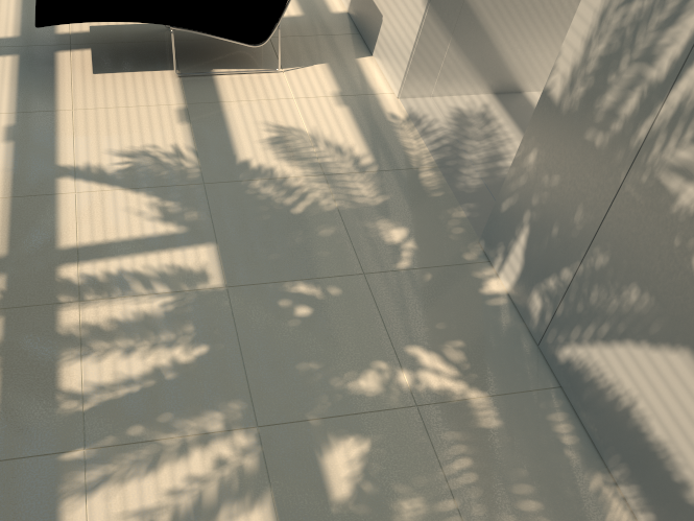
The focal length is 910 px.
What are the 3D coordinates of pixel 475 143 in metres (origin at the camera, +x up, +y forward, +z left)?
(0.85, 6.85, -0.95)

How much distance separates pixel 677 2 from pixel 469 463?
7.57 feet

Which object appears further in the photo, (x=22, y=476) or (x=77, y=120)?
(x=77, y=120)

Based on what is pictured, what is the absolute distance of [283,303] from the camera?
522 cm

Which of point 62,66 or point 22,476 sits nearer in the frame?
point 22,476

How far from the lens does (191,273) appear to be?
5403 mm

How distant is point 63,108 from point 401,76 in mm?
2552

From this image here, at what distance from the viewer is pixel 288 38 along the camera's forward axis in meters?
8.15

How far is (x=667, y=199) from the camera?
13.6 feet

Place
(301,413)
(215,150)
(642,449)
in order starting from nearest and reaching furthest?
(642,449) → (301,413) → (215,150)

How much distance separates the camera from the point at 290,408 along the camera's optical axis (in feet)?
14.9

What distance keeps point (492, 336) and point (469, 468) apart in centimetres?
101

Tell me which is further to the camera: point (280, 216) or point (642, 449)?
point (280, 216)

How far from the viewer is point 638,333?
4221 mm

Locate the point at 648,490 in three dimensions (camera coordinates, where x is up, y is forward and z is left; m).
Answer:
(-1.04, 4.01, -1.37)

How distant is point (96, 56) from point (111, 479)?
449 cm

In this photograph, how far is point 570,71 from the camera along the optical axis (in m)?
5.03

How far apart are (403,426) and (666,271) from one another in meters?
1.44

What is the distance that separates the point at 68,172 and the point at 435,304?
2671mm

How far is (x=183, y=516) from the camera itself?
3.96m

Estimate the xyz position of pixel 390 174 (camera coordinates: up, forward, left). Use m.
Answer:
(0.58, 6.42, -0.31)

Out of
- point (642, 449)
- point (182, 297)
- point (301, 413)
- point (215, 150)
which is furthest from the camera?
point (215, 150)

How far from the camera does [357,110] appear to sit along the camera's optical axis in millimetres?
7165
